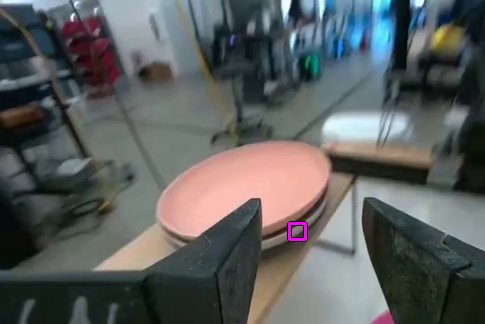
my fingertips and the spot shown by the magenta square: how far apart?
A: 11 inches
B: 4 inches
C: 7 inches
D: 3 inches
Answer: C
